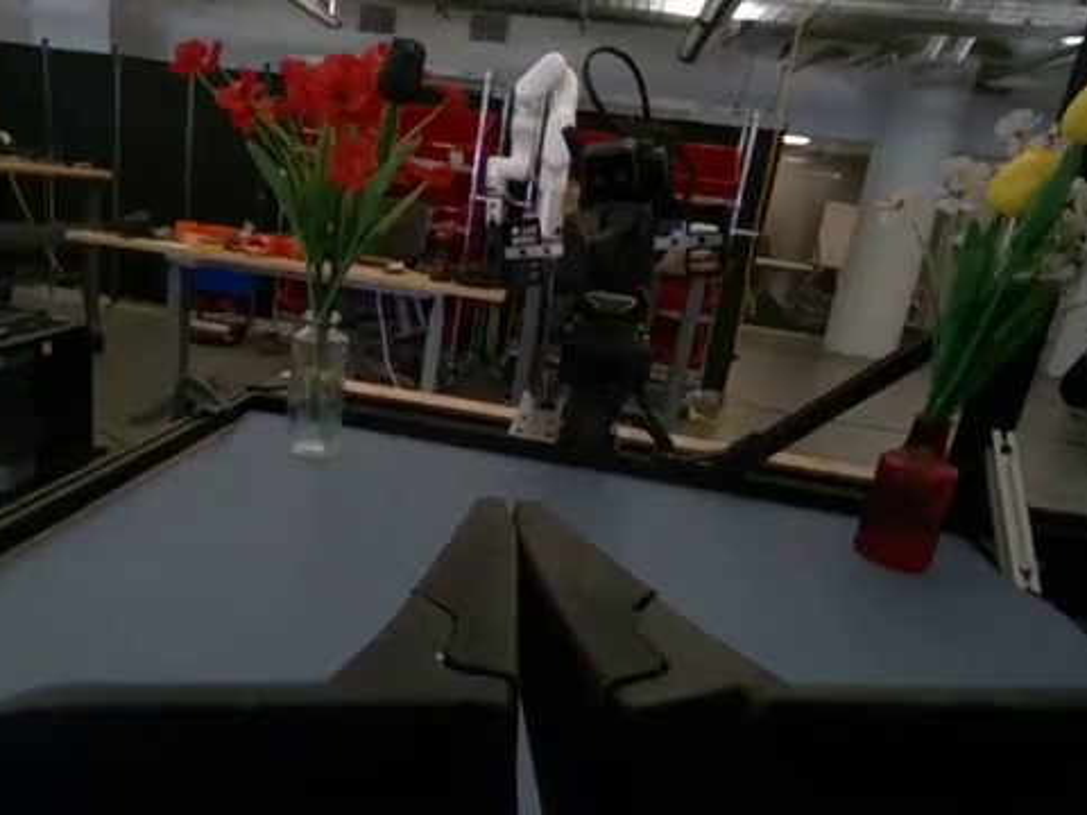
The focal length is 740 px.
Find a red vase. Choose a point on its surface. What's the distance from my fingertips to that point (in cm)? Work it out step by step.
Where the fingertips would meet: at (523, 542), depth ≈ 11.0 cm
Red vase: at (904, 510), depth ≈ 59.4 cm
Forward = object depth - fingertip depth = 59.4 - 11.0 = 48.4 cm
Right of the fingertips ≈ 35.7 cm
Down from the fingertips ≈ 6.0 cm
Distance = √(forward² + right² + down²) = √(48.4² + 35.7² + 6.0²) = 60.4 cm
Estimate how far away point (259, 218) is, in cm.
395.9
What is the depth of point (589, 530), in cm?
60.1
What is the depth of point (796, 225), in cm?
474.6
